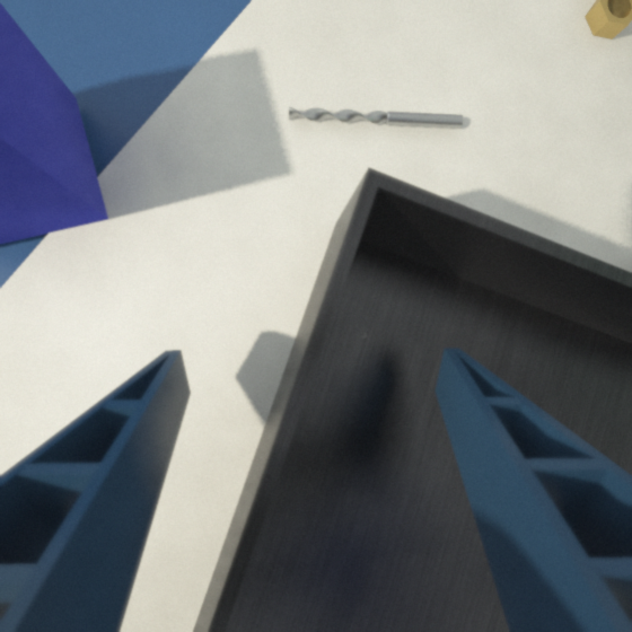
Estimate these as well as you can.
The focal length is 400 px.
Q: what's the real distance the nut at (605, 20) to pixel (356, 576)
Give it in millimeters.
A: 199 mm
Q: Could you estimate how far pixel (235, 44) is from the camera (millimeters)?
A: 126 mm
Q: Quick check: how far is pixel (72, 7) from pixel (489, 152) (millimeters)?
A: 141 mm
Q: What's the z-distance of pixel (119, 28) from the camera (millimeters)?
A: 125 mm
